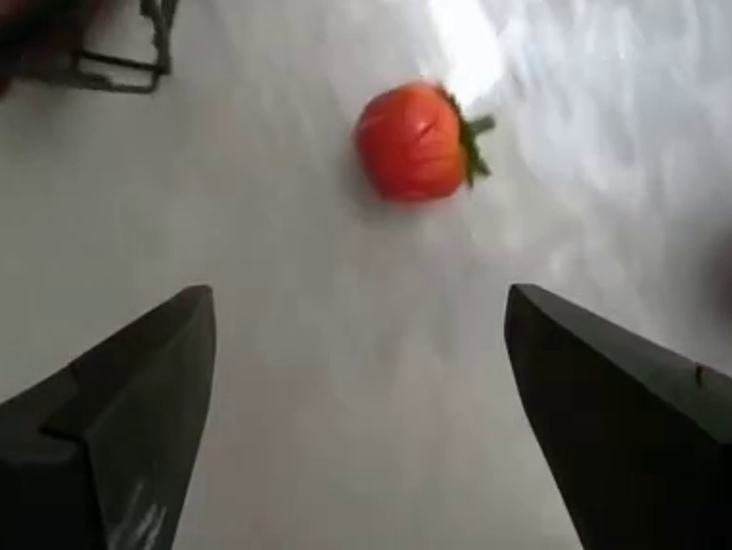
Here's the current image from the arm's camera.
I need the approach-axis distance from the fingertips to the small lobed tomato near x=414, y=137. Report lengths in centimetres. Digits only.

5.4

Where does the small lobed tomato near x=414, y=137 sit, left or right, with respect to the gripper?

right

